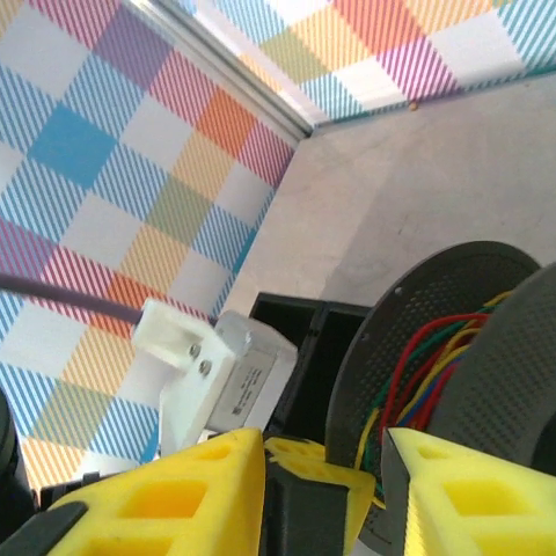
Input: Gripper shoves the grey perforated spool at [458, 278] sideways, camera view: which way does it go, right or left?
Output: Right
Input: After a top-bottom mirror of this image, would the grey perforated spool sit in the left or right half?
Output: Right
